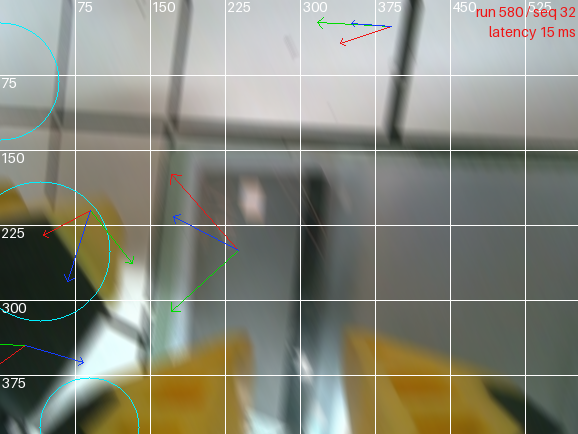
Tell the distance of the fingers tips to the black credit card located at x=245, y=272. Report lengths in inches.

I'd put it at 1.7 in.

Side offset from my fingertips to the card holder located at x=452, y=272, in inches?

Roughly 1.7 in to the right.

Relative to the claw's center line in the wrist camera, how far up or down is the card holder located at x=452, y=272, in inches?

Roughly 0.6 in up.

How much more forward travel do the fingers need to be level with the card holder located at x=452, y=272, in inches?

Looks like 0.6 in.

